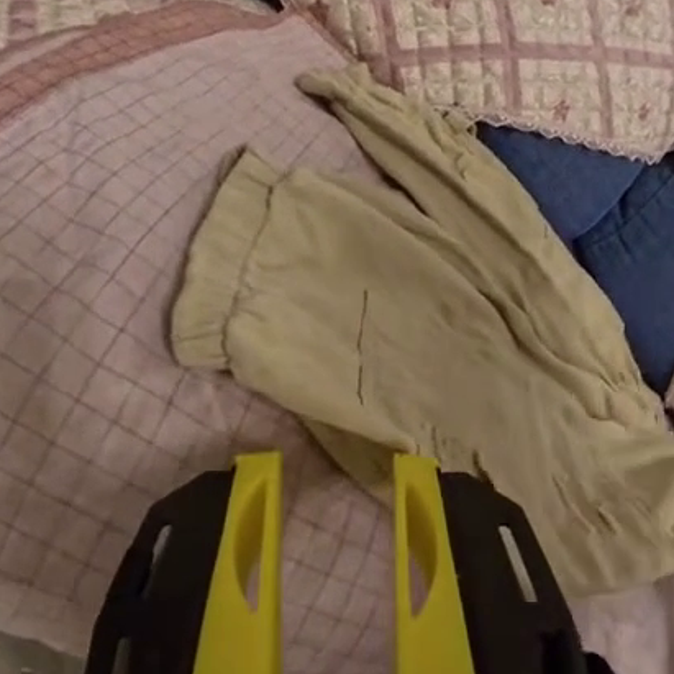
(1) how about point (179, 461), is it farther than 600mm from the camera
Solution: no
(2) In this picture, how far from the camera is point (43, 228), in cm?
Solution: 26.7cm
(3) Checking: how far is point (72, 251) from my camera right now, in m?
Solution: 0.271m
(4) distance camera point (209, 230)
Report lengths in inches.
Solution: 13.8in
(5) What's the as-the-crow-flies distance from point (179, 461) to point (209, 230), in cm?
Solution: 18.2cm
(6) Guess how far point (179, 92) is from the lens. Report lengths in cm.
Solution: 43.2cm
